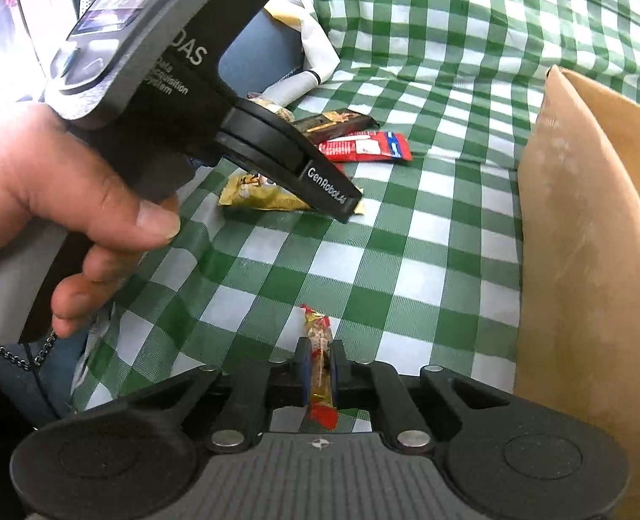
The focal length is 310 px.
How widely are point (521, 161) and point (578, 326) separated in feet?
0.750

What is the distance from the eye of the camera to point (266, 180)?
24.5cm

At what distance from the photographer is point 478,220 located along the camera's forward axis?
25.0 cm

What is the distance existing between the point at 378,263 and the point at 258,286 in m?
0.087

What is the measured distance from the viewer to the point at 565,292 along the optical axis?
5.13 inches

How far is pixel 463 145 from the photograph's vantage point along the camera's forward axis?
309 millimetres

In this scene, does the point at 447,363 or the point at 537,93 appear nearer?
the point at 447,363

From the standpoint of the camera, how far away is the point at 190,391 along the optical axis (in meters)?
0.074

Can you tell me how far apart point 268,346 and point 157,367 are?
0.243 feet

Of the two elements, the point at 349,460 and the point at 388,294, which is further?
the point at 388,294

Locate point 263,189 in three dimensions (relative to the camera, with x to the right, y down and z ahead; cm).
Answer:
(-4.5, -5.6, 24.7)

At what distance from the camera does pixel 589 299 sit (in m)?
0.103

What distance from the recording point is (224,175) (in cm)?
27.2

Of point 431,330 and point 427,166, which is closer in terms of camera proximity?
point 431,330

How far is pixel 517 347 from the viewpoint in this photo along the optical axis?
0.176m

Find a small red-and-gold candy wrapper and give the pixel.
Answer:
(320,348)

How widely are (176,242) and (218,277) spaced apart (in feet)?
0.145

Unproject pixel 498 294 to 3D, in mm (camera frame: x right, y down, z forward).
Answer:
(129, 24, 203)
